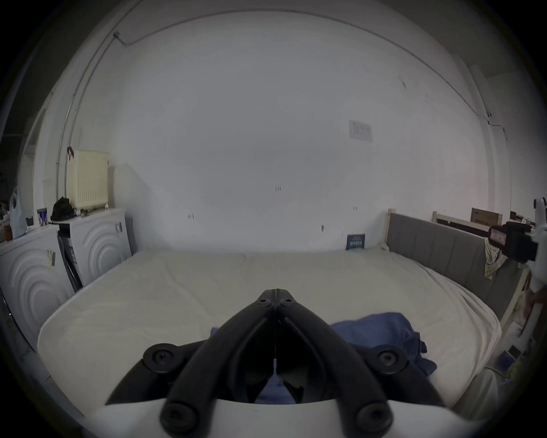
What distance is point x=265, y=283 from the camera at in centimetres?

74cm

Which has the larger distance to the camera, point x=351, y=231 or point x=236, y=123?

point x=351, y=231

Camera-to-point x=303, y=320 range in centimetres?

7cm

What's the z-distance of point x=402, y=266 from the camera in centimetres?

78cm

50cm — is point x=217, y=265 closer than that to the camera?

no

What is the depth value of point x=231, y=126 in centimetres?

102cm

